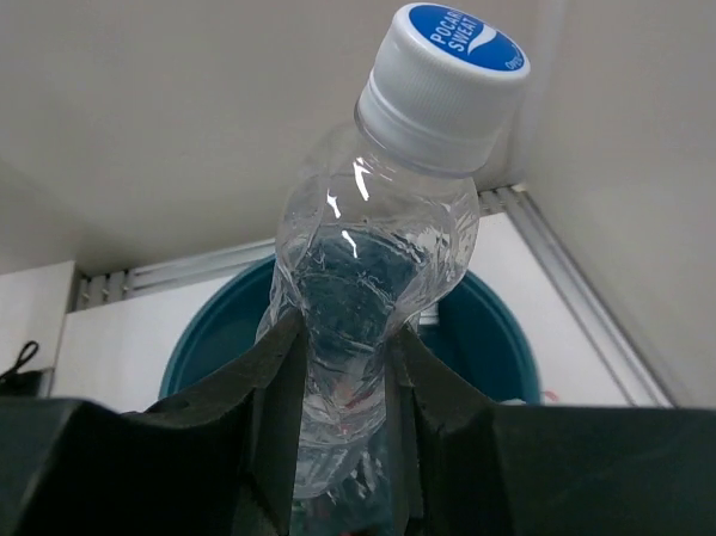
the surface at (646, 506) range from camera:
3 cm
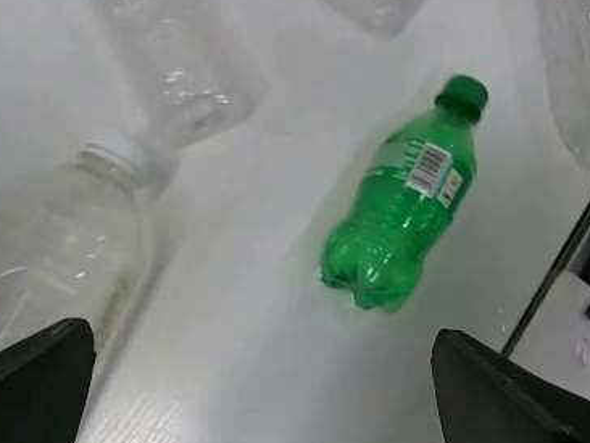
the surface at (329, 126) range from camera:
44 cm
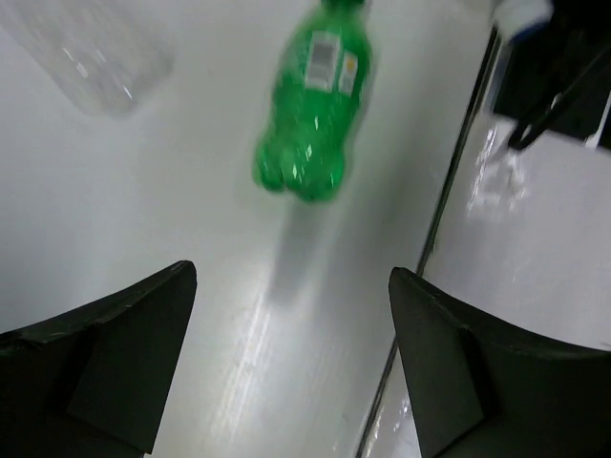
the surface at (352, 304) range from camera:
28 cm
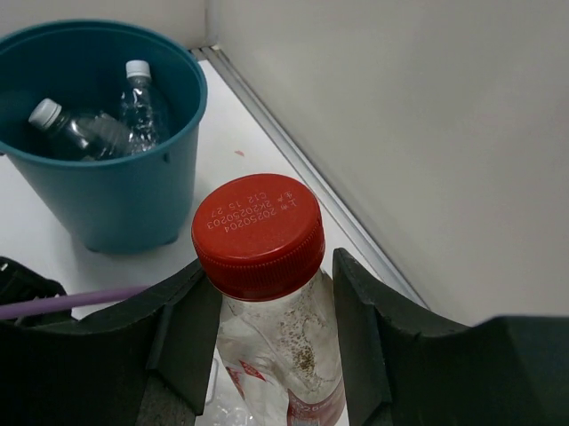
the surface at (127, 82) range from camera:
51 cm
